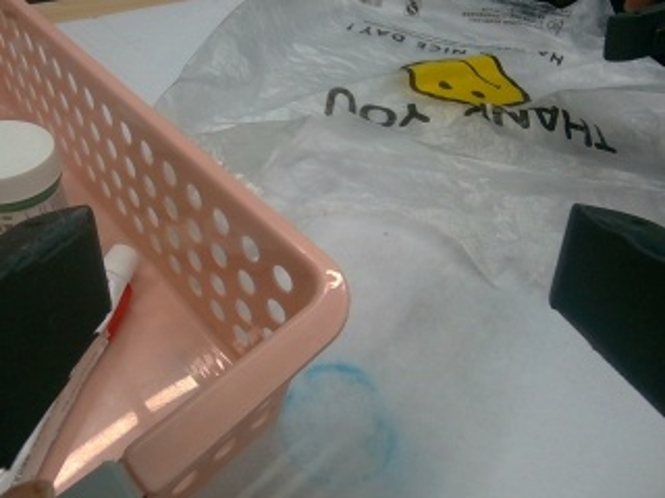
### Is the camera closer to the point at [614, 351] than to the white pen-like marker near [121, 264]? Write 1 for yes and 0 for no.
1

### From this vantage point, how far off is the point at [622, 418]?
That's 20.2 centimetres.

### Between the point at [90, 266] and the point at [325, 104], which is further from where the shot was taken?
The point at [325, 104] is more distant.

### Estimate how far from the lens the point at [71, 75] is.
Depth: 18.2 centimetres.

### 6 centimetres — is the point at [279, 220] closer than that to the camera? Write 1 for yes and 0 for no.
0

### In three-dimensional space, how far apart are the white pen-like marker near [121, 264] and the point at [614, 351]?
Roughly 17.4 centimetres.

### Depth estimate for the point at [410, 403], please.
It's roughly 18.6 centimetres from the lens.

